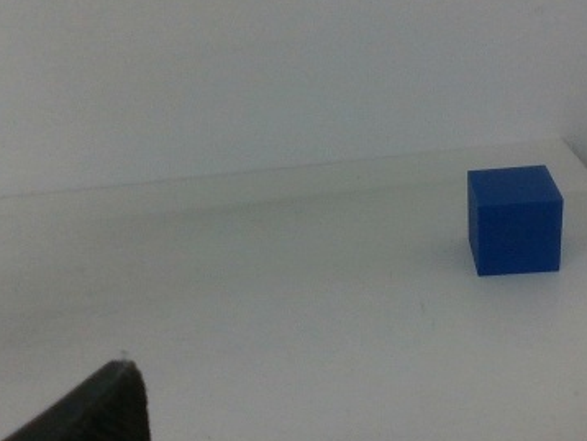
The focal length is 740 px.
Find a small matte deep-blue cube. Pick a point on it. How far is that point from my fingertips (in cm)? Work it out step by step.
Where the fingertips would meet: pixel (367, 423), depth ≈ 11.9 cm
Small matte deep-blue cube: pixel (514, 194), depth ≈ 44.8 cm
Forward = object depth - fingertip depth = 44.8 - 11.9 = 32.9 cm
Right of the fingertips ≈ 10.9 cm
Down from the fingertips ≈ -5.0 cm
Total distance = √(forward² + right² + down²) = √(32.9² + 10.9² + (-5.0)²) = 35.0 cm
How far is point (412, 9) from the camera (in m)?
0.59
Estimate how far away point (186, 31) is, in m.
0.59
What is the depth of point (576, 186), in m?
0.57
